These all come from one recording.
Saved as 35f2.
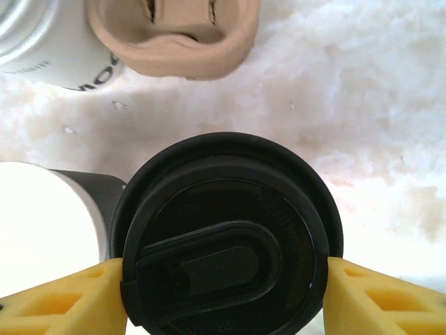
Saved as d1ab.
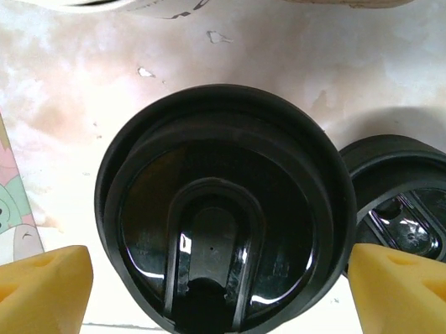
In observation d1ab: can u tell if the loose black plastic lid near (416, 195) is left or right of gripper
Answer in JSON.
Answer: {"result": "right"}
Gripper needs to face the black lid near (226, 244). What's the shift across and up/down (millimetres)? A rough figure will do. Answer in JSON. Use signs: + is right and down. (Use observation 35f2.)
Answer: {"right_mm": 1, "down_mm": -12}
